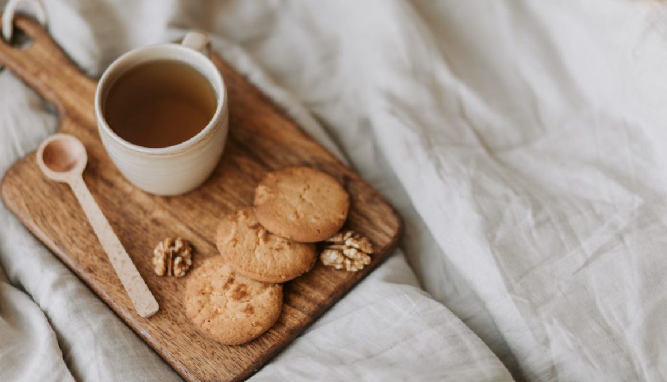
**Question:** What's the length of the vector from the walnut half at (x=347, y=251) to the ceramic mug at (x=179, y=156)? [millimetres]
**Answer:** About 120mm.

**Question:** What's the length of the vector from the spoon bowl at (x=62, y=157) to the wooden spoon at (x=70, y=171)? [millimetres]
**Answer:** About 14mm.

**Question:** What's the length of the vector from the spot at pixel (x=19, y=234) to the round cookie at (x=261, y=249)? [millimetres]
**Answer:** About 162mm.

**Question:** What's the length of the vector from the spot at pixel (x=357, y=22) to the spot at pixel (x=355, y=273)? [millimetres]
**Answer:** About 194mm.

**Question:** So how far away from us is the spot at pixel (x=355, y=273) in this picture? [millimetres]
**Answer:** About 548mm.

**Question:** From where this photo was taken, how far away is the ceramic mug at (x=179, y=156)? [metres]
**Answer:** About 0.517m.

